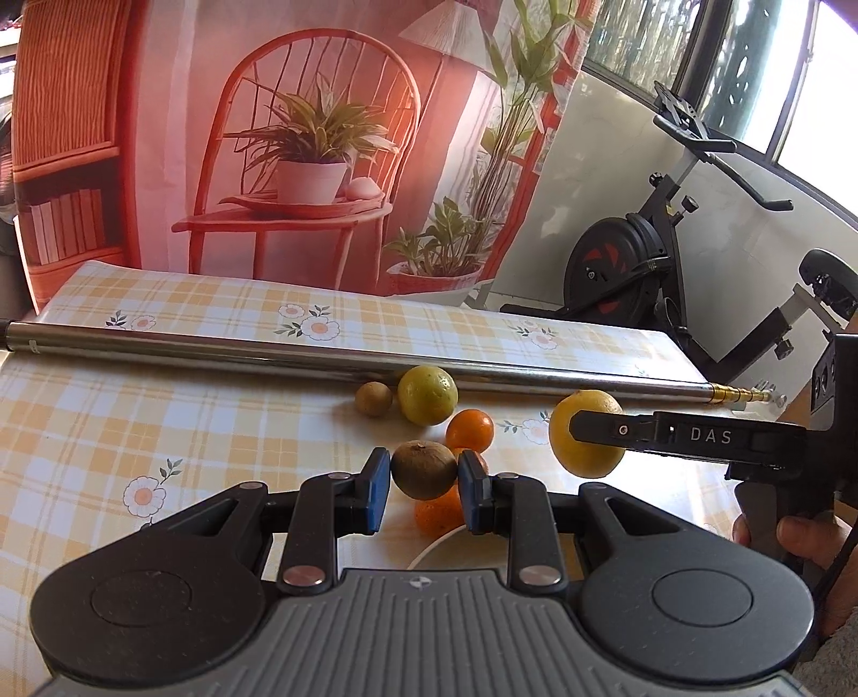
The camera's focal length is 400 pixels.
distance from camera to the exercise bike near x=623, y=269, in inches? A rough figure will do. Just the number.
46
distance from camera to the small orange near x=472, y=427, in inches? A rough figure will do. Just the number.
12
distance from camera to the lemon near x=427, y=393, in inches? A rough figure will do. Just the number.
12
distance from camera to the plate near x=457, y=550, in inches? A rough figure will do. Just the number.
9
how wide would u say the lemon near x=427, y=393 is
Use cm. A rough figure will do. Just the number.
5
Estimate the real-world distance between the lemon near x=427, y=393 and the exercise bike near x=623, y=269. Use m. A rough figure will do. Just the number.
1.13
